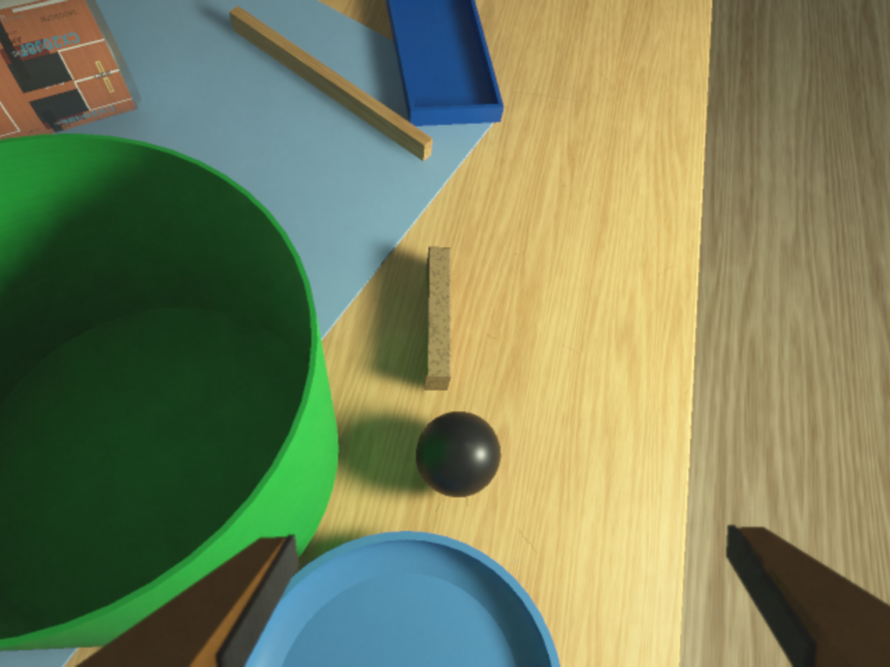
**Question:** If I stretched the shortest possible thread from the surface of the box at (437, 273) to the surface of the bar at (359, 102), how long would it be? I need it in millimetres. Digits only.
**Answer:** 78

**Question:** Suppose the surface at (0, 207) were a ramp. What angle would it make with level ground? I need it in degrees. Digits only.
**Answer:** 90

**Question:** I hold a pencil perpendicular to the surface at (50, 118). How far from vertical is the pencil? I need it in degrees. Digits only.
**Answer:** 79

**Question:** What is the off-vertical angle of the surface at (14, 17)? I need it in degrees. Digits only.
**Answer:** 76

